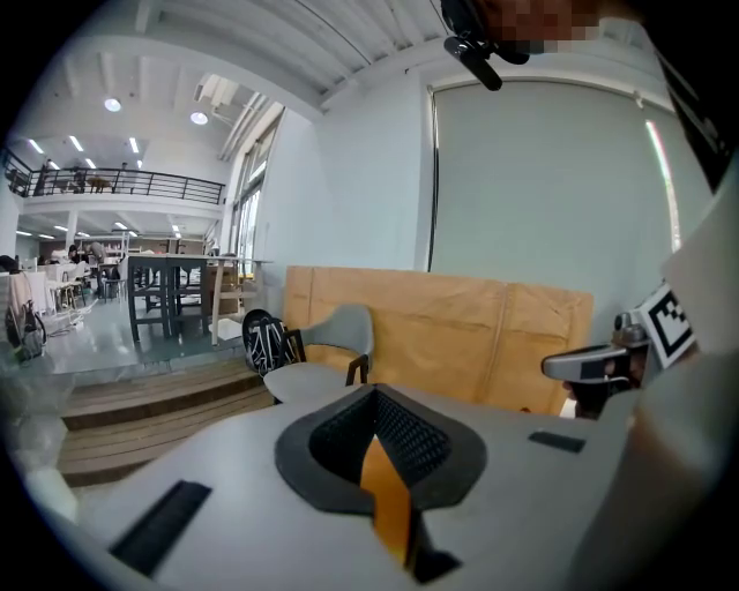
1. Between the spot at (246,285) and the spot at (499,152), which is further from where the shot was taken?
The spot at (246,285) is further.
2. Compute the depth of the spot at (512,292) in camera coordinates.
Looks like 62.0cm.
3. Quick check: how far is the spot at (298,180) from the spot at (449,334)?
The distance is about 194.7cm.
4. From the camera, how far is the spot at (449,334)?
The depth is 76.9cm.
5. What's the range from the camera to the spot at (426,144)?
Its depth is about 89.0cm.
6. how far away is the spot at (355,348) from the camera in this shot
I'd say 97.6cm.
